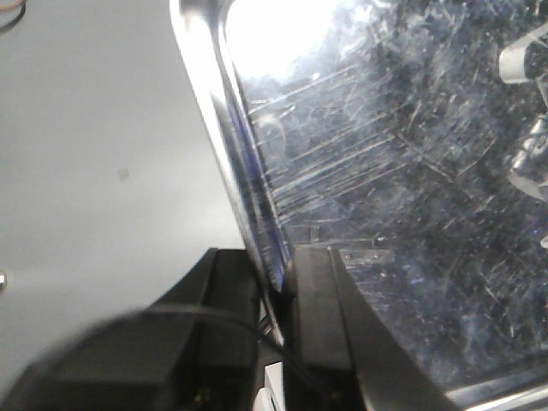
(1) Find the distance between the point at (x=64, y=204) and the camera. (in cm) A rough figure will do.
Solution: 109 cm, roughly.
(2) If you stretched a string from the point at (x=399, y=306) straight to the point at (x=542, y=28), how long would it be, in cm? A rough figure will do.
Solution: About 11 cm, straight-line.
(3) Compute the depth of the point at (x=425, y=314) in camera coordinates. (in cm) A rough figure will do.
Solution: About 16 cm.
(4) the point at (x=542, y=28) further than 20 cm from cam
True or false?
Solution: False.
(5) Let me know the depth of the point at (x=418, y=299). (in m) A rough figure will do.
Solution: 0.16 m.
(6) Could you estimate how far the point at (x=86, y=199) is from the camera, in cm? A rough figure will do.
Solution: Its depth is about 98 cm.
